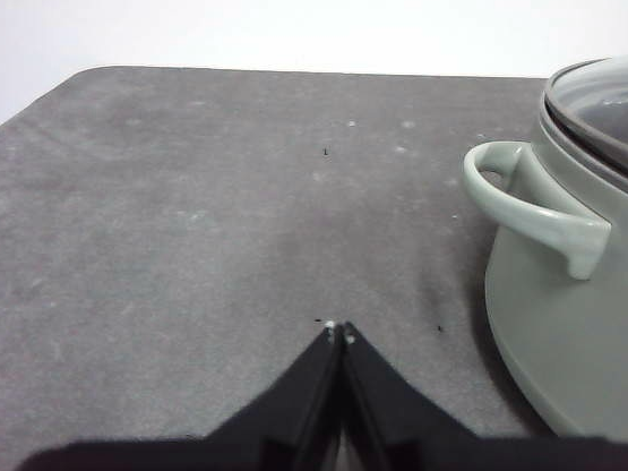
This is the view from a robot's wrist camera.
the spot at pixel (61,342) depth value	12 in
the spot at pixel (123,116) range from camera	23 in
sensor-to-spot at pixel (324,225) distance	15 in
the spot at pixel (498,196) depth value	7 in
the spot at pixel (613,340) observed depth	7 in
the spot at pixel (148,371) range from camera	11 in
the spot at pixel (123,336) camera distance	12 in
